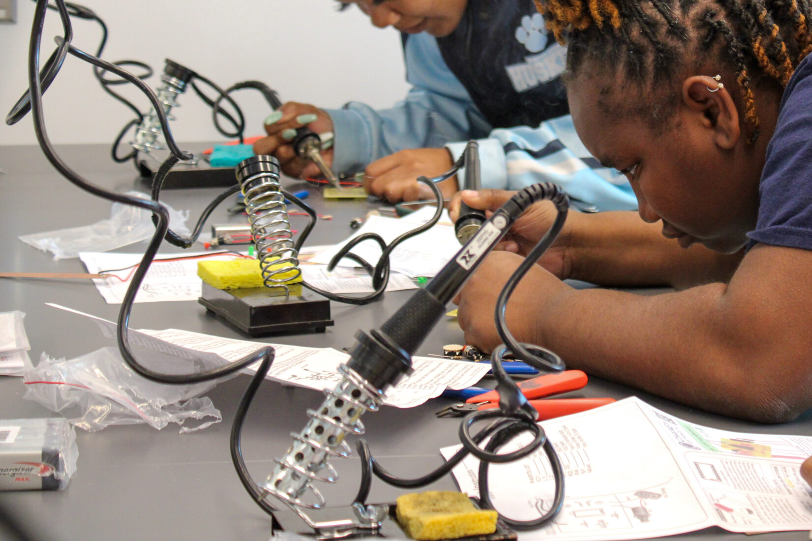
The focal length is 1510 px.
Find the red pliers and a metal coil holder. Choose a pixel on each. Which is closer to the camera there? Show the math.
Red pliers: at (535, 393), depth ≈ 92.7 cm
Metal coil holder: at (322, 442), depth ≈ 74.9 cm
Depths: 74.9 < 92.7
Closer to the camera: metal coil holder
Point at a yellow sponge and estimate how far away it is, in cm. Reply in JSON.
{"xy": [232, 273], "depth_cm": 107.3}
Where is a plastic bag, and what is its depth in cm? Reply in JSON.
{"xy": [115, 393], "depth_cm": 87.8}
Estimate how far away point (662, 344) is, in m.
0.926
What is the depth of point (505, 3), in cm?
173.8
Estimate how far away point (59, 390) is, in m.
0.889
